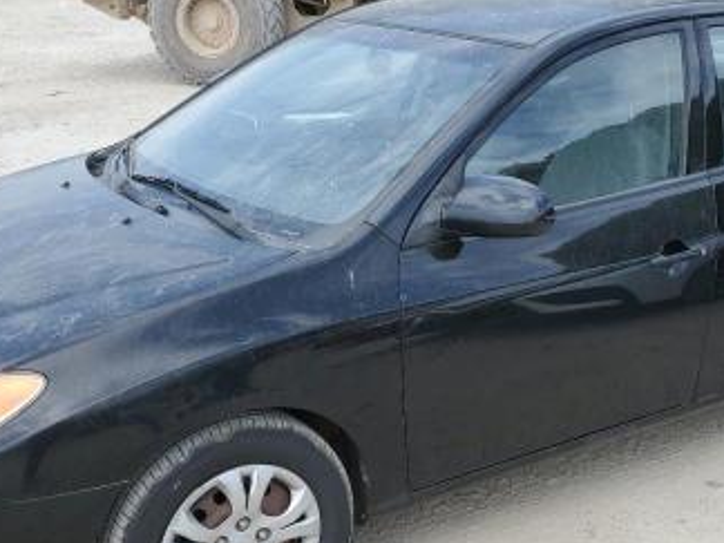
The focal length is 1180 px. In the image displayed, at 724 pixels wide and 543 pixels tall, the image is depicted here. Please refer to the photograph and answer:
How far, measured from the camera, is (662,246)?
3524mm

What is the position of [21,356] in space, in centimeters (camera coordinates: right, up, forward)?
(-79, -20, 277)

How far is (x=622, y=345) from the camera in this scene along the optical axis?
138 inches

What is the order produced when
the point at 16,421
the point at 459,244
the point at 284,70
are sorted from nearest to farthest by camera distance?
1. the point at 16,421
2. the point at 459,244
3. the point at 284,70

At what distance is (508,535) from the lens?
3.61 metres

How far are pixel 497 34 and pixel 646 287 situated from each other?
34.9 inches

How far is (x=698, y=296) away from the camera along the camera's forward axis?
3618 millimetres

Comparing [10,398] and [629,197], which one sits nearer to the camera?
[10,398]

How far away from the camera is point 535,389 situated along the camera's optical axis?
134 inches

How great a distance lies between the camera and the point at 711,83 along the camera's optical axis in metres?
3.70

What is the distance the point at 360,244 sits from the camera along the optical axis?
3085 mm

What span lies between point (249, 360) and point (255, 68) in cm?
164

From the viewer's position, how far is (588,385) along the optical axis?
3.50 m

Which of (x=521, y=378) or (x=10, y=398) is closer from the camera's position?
(x=10, y=398)

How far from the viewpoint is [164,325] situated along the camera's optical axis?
9.34 ft

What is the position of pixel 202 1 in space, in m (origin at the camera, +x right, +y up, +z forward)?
(-1.61, 2.73, 12.31)

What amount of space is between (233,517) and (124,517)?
0.28 metres

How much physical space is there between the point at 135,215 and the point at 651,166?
5.05 ft

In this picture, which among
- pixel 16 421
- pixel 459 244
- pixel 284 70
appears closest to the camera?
pixel 16 421

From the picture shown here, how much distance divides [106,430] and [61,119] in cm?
831

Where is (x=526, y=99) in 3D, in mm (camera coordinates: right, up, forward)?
(467, 487, 3384)

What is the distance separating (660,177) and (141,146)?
1.74 metres
